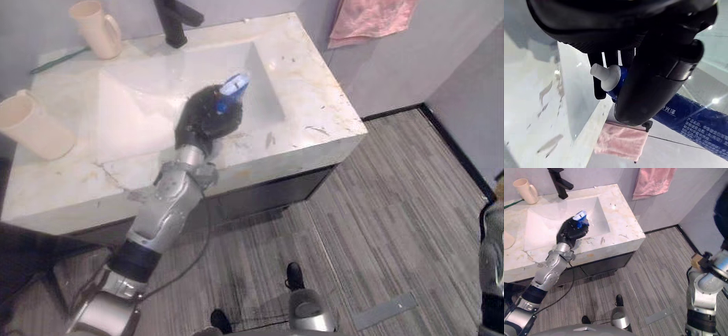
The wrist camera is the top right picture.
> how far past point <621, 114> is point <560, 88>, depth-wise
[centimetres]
7.8 centimetres
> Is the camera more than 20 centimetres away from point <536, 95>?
nope
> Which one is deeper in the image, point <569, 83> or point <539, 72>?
point <569, 83>
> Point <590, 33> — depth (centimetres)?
5.2 centimetres
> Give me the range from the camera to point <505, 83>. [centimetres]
8.4 centimetres
